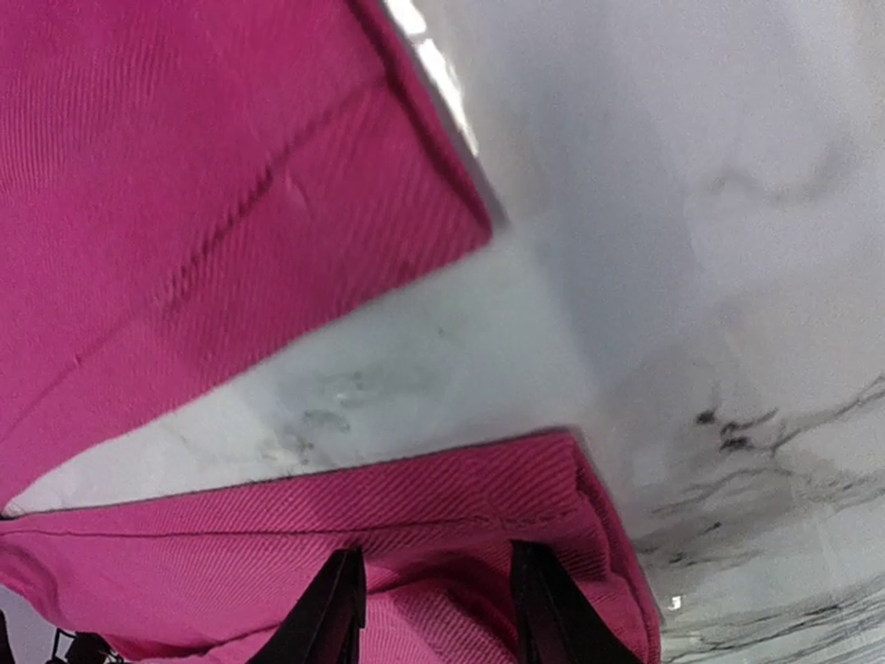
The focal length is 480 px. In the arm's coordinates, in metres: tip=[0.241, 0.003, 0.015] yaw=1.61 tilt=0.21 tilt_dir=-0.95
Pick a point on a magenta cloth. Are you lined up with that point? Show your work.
Magenta cloth: at (191, 577)
Going straight down, the gripper lands at: (440, 550)
Error right in the picture ≈ -0.098 m
Error up in the picture ≈ -0.067 m
Picture right, in the arm's axes = (cos(yaw), sin(yaw)) = (cos(1.61), sin(1.61)) = (-0.039, 0.999)
Picture up, in the arm's axes = (-sin(yaw), cos(yaw)) = (-0.999, -0.039)
Move = error right * picture right + error up * picture up = -0.098 * (-0.039, 0.999) + (-0.067) * (-0.999, -0.039) = (0.071, -0.095) m
New position = tip + move = (0.241, 0.003) + (0.071, -0.095) = (0.312, -0.092) m
Distance to move = sqrt(0.071^2 + (-0.095)^2) = 0.119 m
Lined up (within 0.02 m)? 0.119 >= 0.02, so no
